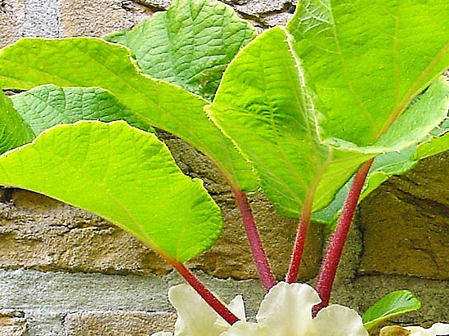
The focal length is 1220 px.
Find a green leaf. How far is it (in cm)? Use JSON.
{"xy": [126, 91], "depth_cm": 43.3}
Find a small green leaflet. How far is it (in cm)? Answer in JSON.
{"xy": [114, 183], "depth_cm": 39.9}
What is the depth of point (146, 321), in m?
0.509
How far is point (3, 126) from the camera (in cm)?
41.4
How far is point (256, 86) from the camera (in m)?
0.368
